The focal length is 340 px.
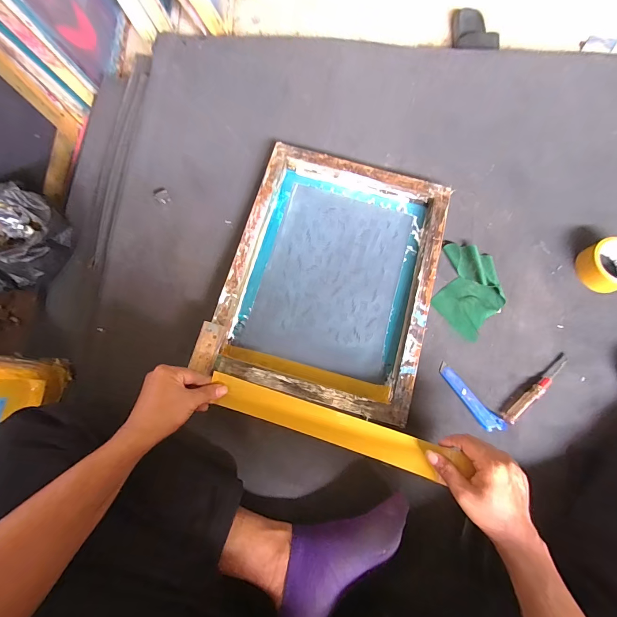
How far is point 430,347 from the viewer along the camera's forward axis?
0.613 m

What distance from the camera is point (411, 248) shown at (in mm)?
654

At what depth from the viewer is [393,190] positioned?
65.6 cm

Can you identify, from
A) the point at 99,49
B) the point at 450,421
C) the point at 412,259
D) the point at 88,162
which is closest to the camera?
the point at 450,421

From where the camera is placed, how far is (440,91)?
0.729 meters

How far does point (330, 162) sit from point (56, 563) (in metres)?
0.692

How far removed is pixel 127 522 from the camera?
403mm

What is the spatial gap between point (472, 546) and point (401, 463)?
0.195 m

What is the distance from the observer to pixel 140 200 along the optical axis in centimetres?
65.2

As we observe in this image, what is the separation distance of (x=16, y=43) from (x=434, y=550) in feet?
3.976

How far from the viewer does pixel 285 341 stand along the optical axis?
617mm

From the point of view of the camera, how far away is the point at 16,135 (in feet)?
2.269

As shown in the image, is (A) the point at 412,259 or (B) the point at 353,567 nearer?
(B) the point at 353,567

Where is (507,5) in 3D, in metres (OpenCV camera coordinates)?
(0.621, -0.944, 1.048)

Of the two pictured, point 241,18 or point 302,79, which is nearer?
point 302,79

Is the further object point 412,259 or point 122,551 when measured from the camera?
point 412,259

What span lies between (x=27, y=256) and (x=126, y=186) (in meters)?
0.215

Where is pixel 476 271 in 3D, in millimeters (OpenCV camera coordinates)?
(314, -70, 626)

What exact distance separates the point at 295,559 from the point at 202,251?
1.746ft

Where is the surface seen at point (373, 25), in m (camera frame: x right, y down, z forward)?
(0.192, -0.843, 1.000)

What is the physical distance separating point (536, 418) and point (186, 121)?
2.893 feet

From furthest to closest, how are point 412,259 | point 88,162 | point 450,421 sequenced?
1. point 88,162
2. point 412,259
3. point 450,421

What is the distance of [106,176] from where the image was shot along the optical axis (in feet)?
2.247
